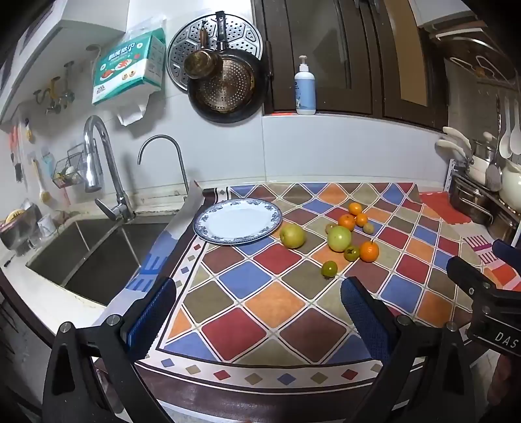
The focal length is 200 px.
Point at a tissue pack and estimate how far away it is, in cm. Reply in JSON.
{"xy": [129, 74], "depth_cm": 34.2}
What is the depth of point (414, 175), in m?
0.541
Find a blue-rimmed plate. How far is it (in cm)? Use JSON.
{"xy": [241, 221], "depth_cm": 49.9}
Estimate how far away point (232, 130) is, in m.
0.538
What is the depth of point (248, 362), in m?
0.200
